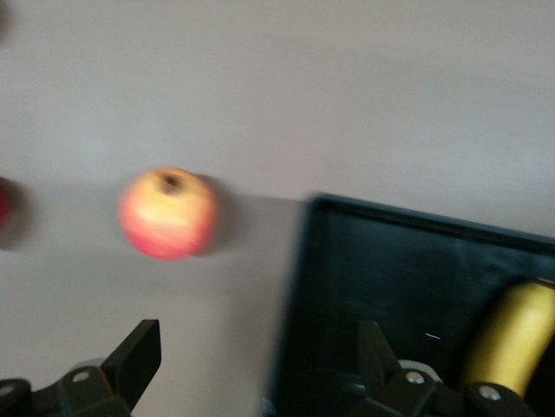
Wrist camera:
> Quick one: lateral offset from the jaws to the apple at (168, 208)?
Left by 7.5 centimetres
> What's the approach distance from the fingertips to the banana at (509, 347)?
12.6 centimetres
> What's the image-vertical offset of the apple at (168, 208) from the gripper's line in the wrist camera?
Up by 5.7 centimetres
> Would the gripper still be short of the apple at (168, 208) after advancing 4 centimetres in the direction it points?
Yes
> Tell me whether the banana at (509, 347) sits left of the fingers.
No
